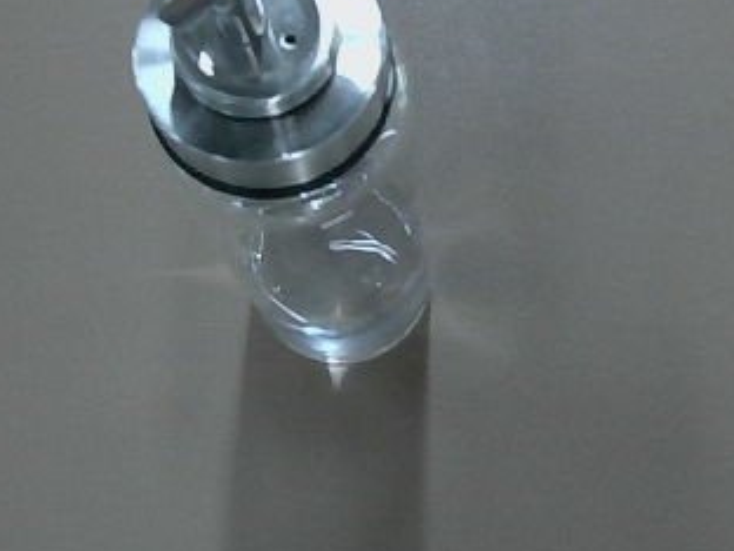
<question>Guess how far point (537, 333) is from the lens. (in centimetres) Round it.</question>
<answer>Looks like 36 centimetres.</answer>
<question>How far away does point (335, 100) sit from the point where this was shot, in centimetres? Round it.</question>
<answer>Maybe 21 centimetres.</answer>
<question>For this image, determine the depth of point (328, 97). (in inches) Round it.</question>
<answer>I'd say 8 inches.</answer>
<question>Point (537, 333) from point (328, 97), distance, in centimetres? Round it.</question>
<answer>Somewhere around 17 centimetres.</answer>
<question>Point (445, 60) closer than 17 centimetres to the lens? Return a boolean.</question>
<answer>False</answer>
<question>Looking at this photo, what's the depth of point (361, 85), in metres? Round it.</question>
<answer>About 0.21 metres from the camera.</answer>
